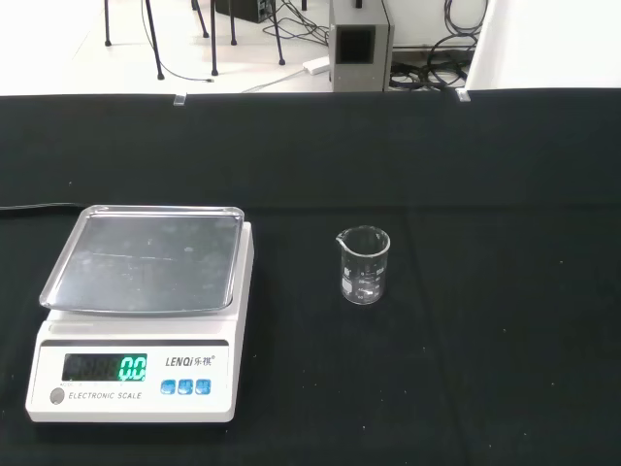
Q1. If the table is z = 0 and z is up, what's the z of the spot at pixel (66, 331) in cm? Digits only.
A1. 5.5

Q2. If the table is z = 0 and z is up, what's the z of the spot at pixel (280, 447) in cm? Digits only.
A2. 0.0

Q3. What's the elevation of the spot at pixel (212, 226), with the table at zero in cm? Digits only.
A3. 7.2

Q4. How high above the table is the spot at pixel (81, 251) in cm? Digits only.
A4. 7.3

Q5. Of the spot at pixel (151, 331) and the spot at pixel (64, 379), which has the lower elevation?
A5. spot at pixel (64, 379)

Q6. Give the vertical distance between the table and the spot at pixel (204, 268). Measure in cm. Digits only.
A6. 7.2

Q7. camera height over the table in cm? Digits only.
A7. 49.9

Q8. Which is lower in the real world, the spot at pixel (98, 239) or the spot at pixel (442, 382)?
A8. spot at pixel (442, 382)

